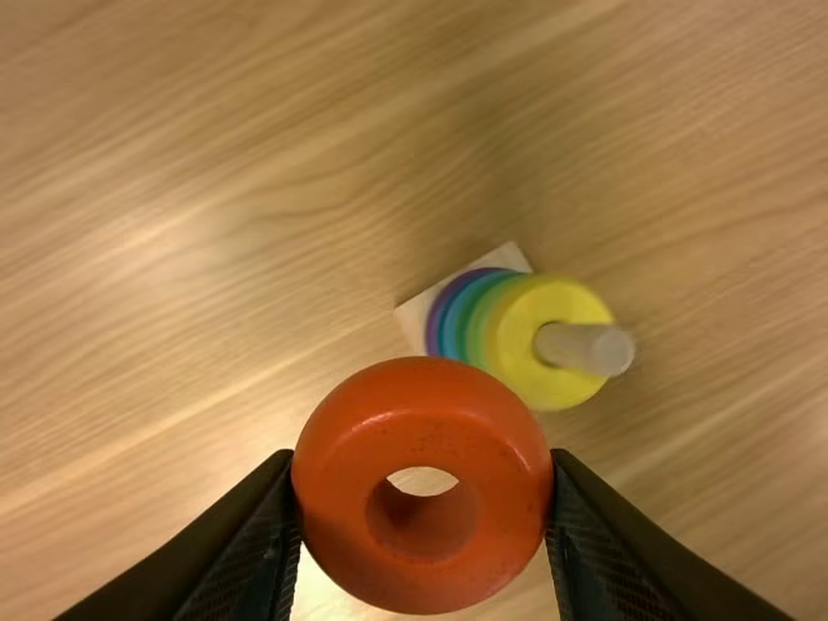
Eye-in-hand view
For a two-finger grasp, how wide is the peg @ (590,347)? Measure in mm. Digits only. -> 15
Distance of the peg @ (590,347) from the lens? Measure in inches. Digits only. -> 6.0
